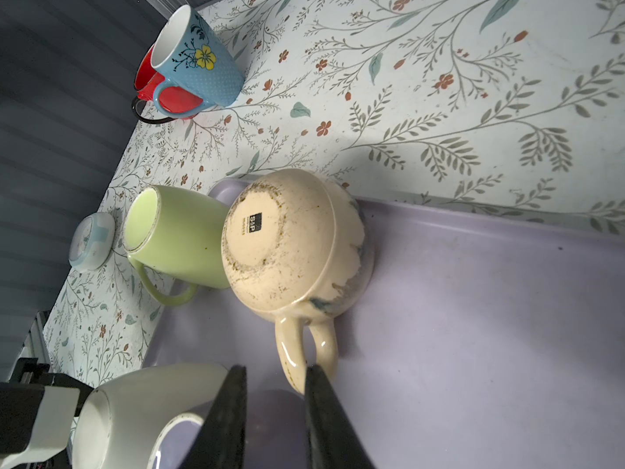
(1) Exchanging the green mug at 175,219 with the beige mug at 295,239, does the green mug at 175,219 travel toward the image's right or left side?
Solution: right
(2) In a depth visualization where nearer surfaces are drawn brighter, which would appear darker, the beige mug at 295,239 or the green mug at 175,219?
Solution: the green mug
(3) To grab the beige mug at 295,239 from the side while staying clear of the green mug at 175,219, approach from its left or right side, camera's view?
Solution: right
